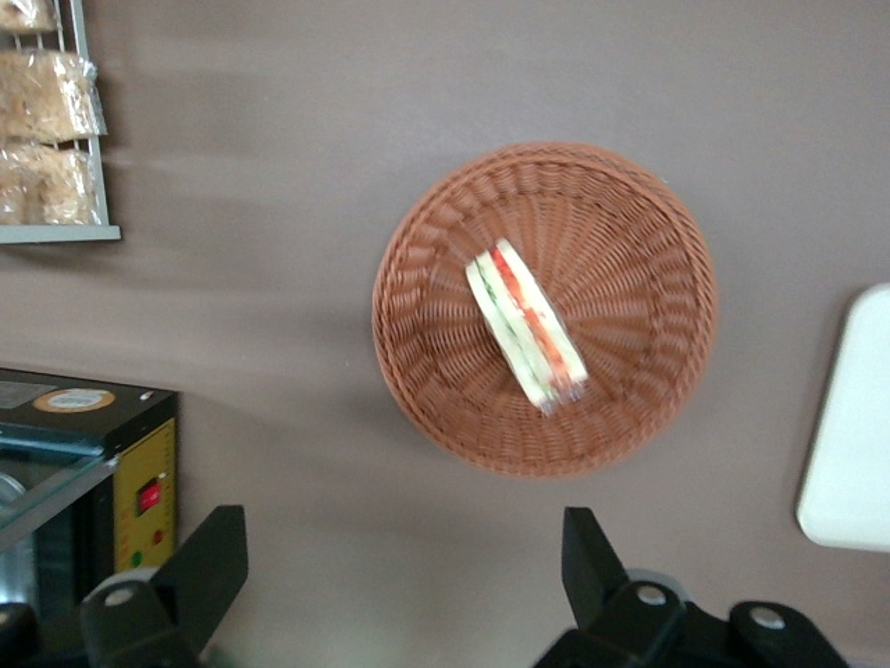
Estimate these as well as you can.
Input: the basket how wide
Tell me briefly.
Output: 292 mm or so.
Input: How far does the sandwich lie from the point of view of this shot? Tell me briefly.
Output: Roughly 427 mm from the viewpoint.
